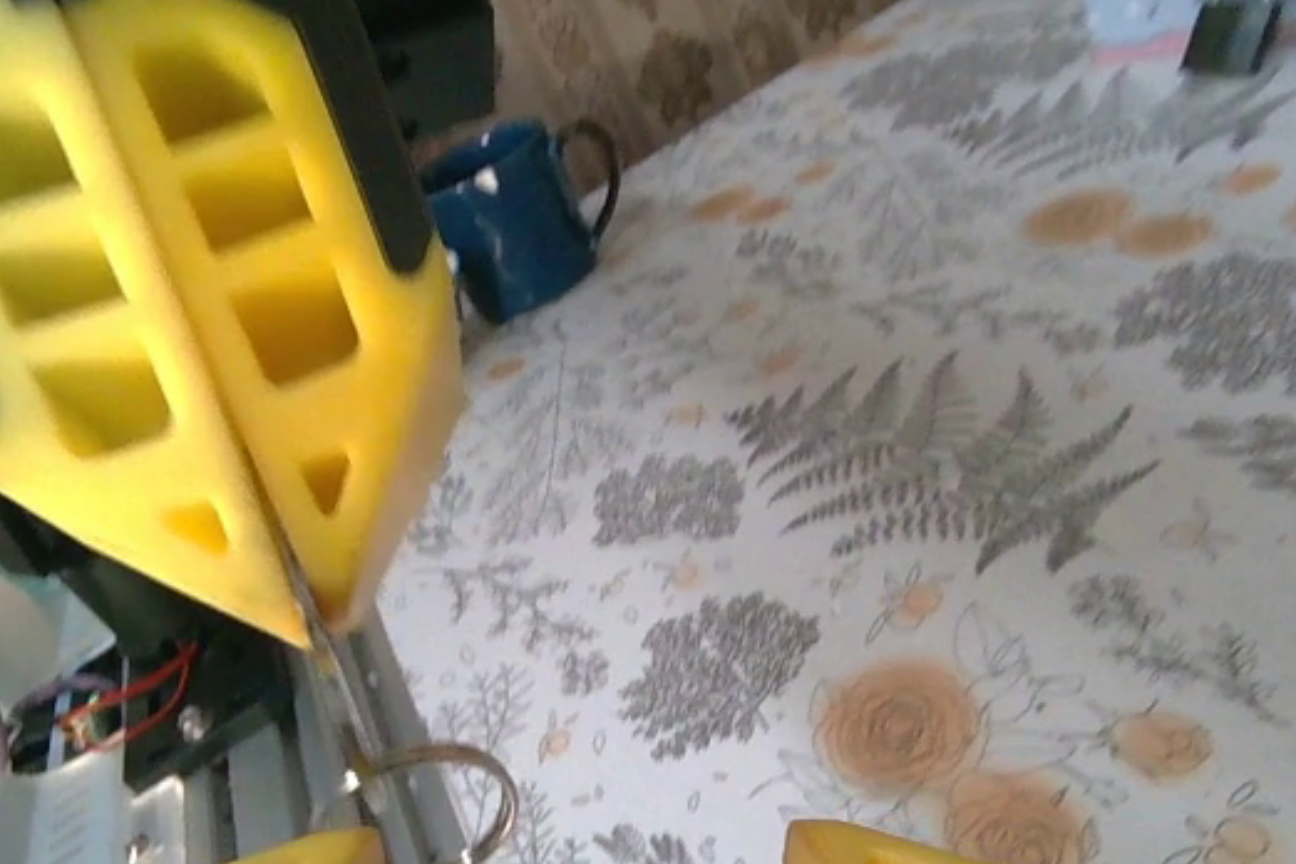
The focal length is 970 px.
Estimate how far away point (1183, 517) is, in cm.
25.6
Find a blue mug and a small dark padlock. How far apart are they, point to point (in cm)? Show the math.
Blue mug: at (520, 237), depth ≈ 52.8 cm
Small dark padlock: at (1237, 26), depth ≈ 40.6 cm
Difference in the image plane ≈ 31.6 cm
Depth difference = 52.8 − 40.6 = 12.2 cm
Total distance = √(difference in the image plane² + depth difference²) = √(31.6² + 12.2²) = 33.9 cm
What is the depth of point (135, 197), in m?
0.09
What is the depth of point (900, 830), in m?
0.23
